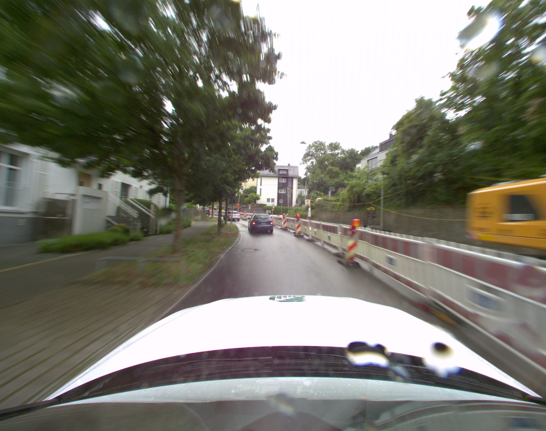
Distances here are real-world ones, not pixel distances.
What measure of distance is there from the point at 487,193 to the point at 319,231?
6417mm

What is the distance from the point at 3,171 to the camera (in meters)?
8.61

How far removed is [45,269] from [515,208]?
9734 mm

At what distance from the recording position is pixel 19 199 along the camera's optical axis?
915 cm

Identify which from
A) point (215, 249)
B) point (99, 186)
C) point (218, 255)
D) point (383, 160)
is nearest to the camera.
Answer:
point (218, 255)

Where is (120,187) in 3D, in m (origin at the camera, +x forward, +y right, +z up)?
(14.97, -9.88, 1.80)

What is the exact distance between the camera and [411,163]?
12537mm

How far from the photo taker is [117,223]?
11.0 m

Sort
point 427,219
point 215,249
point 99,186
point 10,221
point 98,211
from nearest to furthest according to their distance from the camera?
point 215,249 < point 10,221 < point 98,211 < point 99,186 < point 427,219

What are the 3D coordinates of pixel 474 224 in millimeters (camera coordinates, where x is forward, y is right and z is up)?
(4529, 4363, -191)

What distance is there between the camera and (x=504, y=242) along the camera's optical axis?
3.89m

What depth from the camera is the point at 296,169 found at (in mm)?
59199

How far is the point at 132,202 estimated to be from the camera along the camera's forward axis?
12.8 metres

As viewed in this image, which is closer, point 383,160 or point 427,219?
point 427,219

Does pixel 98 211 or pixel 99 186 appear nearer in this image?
pixel 98 211

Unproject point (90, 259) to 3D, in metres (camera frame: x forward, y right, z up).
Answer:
(6.44, -5.03, -1.19)

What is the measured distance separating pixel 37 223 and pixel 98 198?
2.21m

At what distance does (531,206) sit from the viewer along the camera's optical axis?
338cm

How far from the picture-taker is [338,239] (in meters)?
7.78

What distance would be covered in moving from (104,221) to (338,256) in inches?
427

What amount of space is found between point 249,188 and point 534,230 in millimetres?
67814

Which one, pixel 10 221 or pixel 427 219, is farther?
pixel 427 219

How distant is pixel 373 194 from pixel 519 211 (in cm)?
1702
